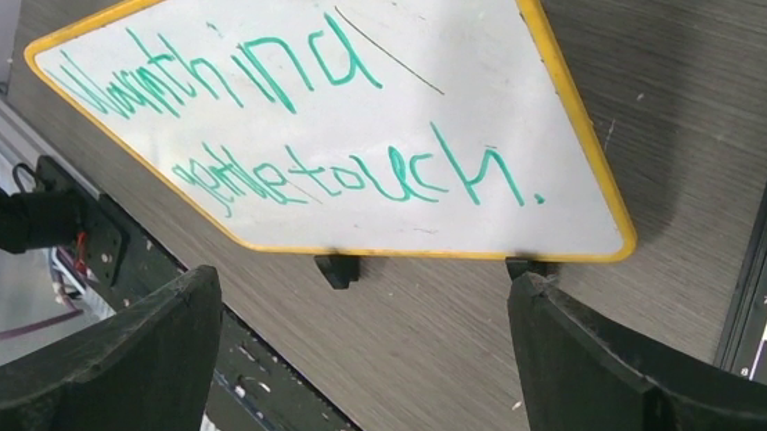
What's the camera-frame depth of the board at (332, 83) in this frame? Around 27 cm.
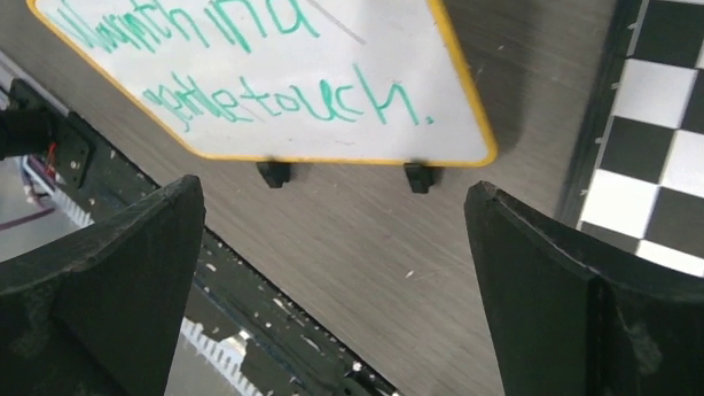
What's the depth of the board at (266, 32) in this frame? Around 30 cm.
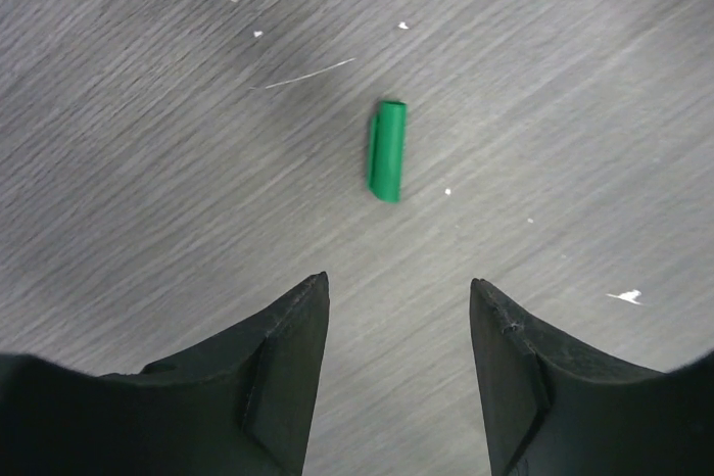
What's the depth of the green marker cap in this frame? Around 18 cm.
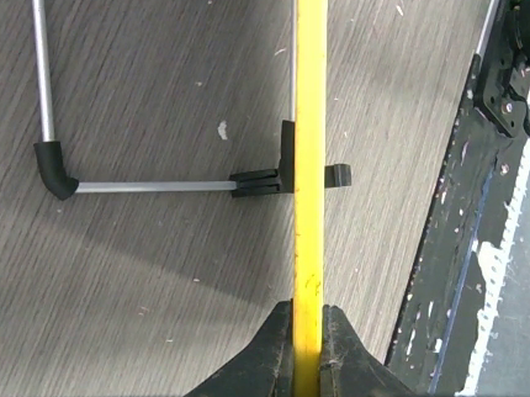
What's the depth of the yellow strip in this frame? Around 11 cm.
